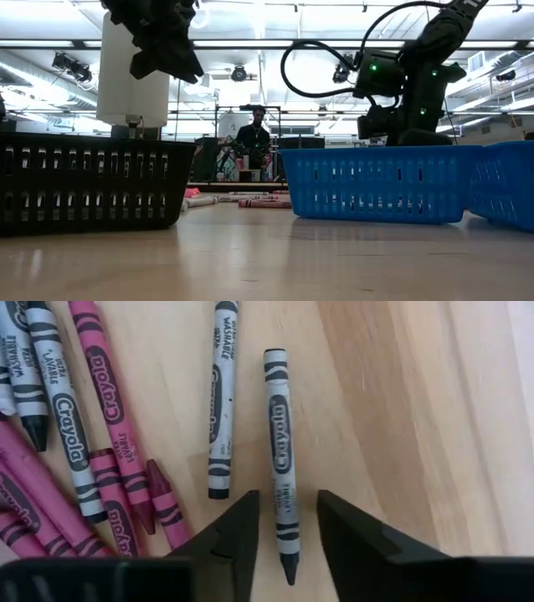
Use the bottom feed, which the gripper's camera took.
jaw alignment to the single grey crayon at (280, 451) ... 0.4 centimeters left / 2.1 centimeters up
the single grey crayon at (280, 451) camera depth ... 10.2 centimeters
